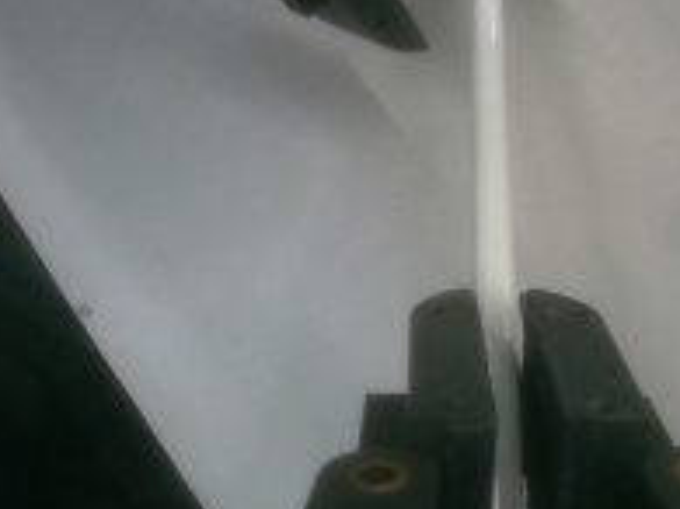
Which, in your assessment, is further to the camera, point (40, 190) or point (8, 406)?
point (8, 406)

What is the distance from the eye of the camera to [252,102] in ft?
0.589

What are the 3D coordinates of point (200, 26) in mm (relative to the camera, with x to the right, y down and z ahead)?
(-32, -54, 188)

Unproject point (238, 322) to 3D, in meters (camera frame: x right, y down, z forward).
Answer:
(-0.021, 0.015, 0.164)

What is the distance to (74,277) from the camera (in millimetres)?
173

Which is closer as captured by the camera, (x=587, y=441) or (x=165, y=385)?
(x=587, y=441)

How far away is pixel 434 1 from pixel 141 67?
2.77 inches

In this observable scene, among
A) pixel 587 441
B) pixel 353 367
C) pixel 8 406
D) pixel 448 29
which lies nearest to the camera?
pixel 587 441

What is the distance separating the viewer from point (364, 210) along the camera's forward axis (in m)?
0.168

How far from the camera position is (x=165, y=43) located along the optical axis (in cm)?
18.7

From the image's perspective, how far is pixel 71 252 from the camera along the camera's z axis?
17.5cm

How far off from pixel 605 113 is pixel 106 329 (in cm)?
11.9

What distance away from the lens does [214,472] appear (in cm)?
15.6

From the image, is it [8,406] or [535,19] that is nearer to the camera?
[535,19]

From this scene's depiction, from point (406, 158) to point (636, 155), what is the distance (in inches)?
2.01

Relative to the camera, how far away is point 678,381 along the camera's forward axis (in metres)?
0.147

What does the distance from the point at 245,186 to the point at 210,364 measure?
40 mm

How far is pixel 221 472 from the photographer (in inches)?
6.12

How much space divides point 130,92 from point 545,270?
10.3cm

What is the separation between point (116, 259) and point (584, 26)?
11.8 cm

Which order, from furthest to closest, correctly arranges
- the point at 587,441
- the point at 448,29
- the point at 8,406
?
the point at 8,406 > the point at 448,29 > the point at 587,441

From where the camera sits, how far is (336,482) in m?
0.066

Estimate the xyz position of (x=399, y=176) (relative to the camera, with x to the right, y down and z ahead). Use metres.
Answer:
(0.014, -0.017, 0.169)
